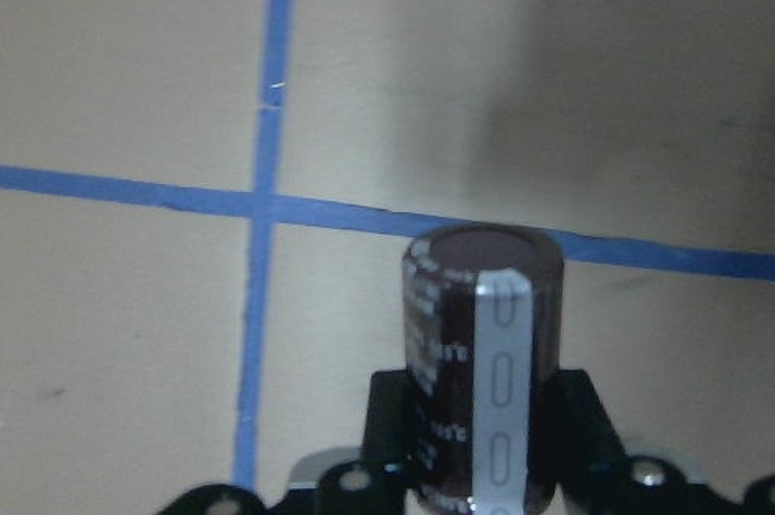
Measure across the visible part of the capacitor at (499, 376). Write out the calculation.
Physical span ≈ 2.8 cm
Edge pixels: (410, 376), (555, 376)
Apparent span = 555 − 410 = 145 px
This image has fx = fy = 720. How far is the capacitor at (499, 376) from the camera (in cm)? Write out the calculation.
Depth = focal length × physical span ÷ apparent span = 720 × 2.8 ÷ 145 = 13.9 cm
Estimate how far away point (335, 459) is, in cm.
12.3
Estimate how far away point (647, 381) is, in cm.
26.9
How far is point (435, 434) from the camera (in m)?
0.138
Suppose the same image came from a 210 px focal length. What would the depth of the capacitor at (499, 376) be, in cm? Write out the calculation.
Depth = focal length × physical span ÷ apparent span = 210 × 2.8 ÷ 145 = 4.1 cm
